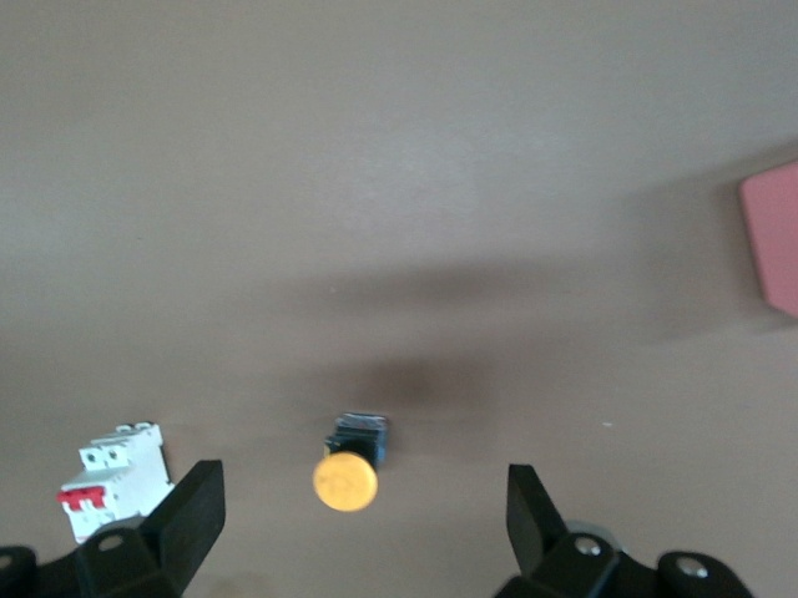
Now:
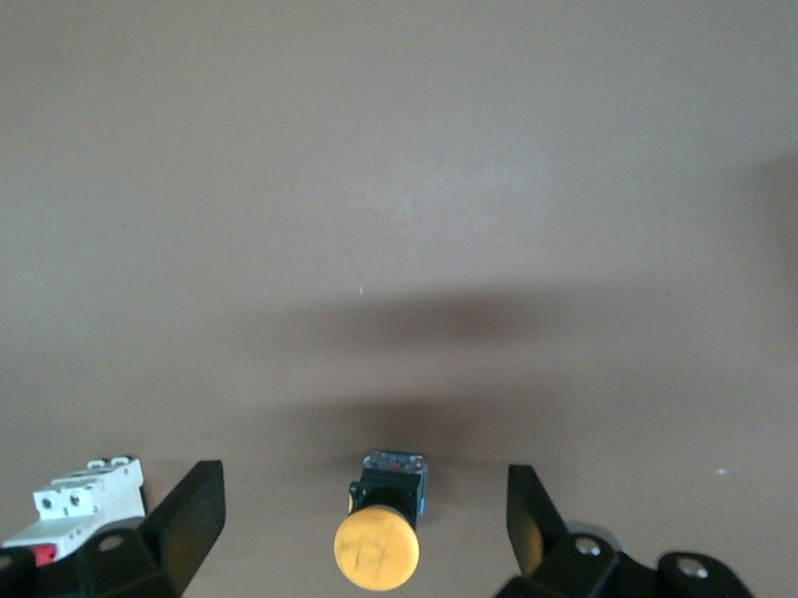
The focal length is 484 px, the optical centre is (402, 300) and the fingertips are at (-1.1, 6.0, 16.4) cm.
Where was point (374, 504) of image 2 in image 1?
[344, 451]
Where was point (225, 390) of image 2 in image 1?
[226, 366]
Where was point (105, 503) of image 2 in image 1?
[136, 458]
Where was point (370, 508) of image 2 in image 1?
[341, 454]
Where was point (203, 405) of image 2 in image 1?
[209, 379]
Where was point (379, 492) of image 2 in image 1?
[349, 443]
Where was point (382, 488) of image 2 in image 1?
[351, 441]
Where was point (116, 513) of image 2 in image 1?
[145, 467]
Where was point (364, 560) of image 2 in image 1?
[336, 488]
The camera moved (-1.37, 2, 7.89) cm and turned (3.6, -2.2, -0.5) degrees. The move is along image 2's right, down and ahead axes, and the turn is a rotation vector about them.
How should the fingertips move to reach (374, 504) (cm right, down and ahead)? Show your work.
Same point in image 1: (344, 451)
Lens distortion: small
Corrected for the turn = (344, 451) rotated by (-3.6, 2.2, 0.5) degrees = (360, 484)
Shift in y = 484 - 504 = -20 px
Pixels from centre = 484 - 300 = 184 px
Depth = (focal length * move down - pixels from centre * move ahead) / shift = (484 * 2 - 184 * 7.89) / (-20) = (968 - 1451.76) / (-20) = -483.76 / (-20) = 24.2 cm
Right of the camera = (x - centre x) * depth / focal length = (374 - 402) * 24.2 / 484 = -1.4 cm
Down from the camera = (y - centre y) * depth / focal length = (504 - 300) * 24.2 / 484 = 10.2 cm
Offset = (right, down, depth) - fingertips = (-1.4, 10.2, 24.2) - (-1.1, 6.0, 16.4) = (-0.3, 4.2, 7.8) cm
Between the fingers? no
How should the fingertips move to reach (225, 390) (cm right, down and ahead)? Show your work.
Same point in image 1: (226, 366)
Lens distortion: small
Corrected for the turn = (226, 366) rotated by (-3.6, 2.2, 0.5) degrees = (244, 395)
Shift in x = 244 - 225 = 19 px
Pixels from centre = 244 - 402 = -158 px
Depth = (focal length * move right - pixels from centre * move ahead) / shift = (484 * (-1.37) - (-158) * 7.89) / 19 = (-663.08 - (-1246.62)) / 19 = 583.54 / 19 = 30.7 cm
Right of the camera = (x - centre x) * depth / focal length = (225 - 402) * 30.7 / 484 = -11.2 cm
Down from the camera = (y - centre y) * depth / focal length = (390 - 300) * 30.7 / 484 = 5.7 cm
Offset = (right, down, depth) - fingertips = (-11.2, 5.7, 30.7) - (-1.1, 6.0, 16.4) = (-10.1, -0.3, 14.3) cm
Between the fingers? no
